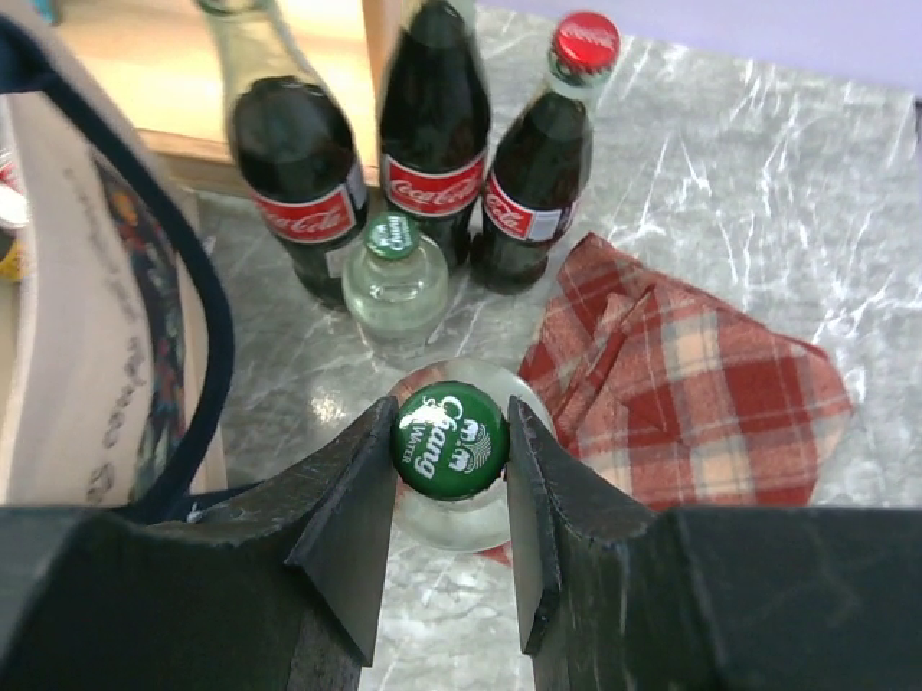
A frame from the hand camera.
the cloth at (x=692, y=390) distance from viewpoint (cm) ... 41.5
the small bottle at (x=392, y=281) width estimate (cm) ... 6.7
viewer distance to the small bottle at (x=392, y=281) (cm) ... 30.8
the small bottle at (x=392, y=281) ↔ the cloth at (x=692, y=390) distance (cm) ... 24.1
